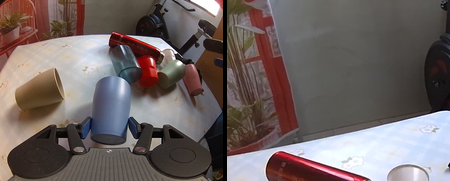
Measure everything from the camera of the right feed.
The image puts the spot at pixel (257,52) at a depth of 1.070m.
Of the spot at pixel (301,169) and the spot at pixel (230,110), the one sitting further away is the spot at pixel (230,110).
For the spot at pixel (343,143) versus the spot at pixel (350,63), closer to the camera is the spot at pixel (343,143).
The camera sees the spot at pixel (378,46) at a depth of 1.485m.
